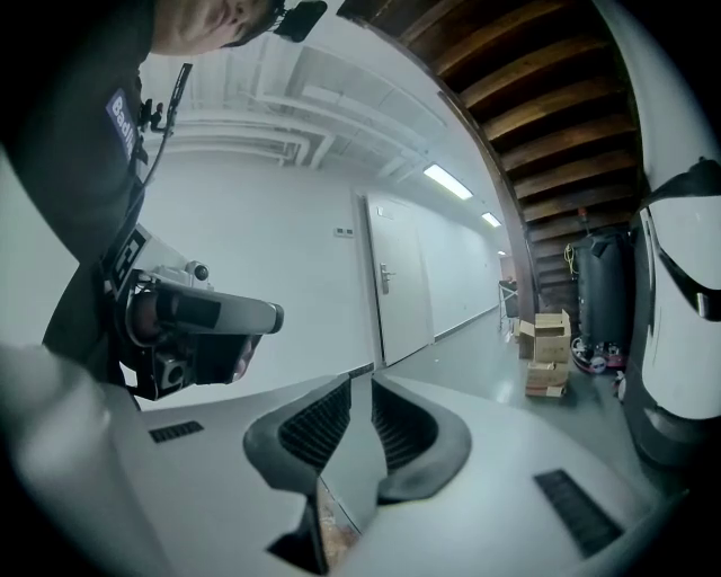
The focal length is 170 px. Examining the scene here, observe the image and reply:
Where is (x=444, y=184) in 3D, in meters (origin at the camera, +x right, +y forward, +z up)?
(1.228, 2.097, 1.566)

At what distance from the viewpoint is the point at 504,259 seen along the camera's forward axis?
4.685m

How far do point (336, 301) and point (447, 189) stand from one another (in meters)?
3.107

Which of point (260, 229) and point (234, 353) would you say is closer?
point (234, 353)

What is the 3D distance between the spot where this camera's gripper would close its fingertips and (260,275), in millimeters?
1420

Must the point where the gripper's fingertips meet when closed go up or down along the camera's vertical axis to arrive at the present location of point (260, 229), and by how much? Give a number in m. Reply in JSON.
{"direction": "up", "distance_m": 0.584}

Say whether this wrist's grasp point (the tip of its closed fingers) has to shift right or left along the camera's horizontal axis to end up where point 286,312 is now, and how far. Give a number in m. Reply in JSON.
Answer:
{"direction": "left", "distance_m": 0.605}

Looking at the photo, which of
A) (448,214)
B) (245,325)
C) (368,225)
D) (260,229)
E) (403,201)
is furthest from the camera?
(448,214)

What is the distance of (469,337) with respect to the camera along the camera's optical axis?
2457 mm

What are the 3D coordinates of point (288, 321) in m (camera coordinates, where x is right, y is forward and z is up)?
(-0.595, 1.352, -0.253)

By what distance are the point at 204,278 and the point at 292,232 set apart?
1.436 meters

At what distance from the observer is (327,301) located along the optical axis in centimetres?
156.2

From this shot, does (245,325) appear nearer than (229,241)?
Yes

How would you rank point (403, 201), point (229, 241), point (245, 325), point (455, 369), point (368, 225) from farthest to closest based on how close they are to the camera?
point (403, 201) > point (368, 225) > point (455, 369) > point (229, 241) > point (245, 325)

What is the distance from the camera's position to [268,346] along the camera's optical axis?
123.5 centimetres

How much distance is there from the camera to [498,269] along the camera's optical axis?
496.2 cm

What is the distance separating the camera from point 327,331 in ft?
5.017

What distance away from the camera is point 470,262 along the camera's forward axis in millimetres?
3529

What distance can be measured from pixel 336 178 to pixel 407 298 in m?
1.674

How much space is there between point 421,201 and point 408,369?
259.5 cm

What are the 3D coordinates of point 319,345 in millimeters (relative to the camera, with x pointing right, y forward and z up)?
(-367, 1473, -485)

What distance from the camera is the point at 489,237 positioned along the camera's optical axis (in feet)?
15.413

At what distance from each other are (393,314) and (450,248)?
1996 mm

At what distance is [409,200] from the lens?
2.410 m

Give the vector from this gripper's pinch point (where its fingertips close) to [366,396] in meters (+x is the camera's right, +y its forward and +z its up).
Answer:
(0.061, 1.173, -0.812)

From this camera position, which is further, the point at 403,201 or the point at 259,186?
the point at 403,201

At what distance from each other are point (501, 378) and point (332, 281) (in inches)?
69.59
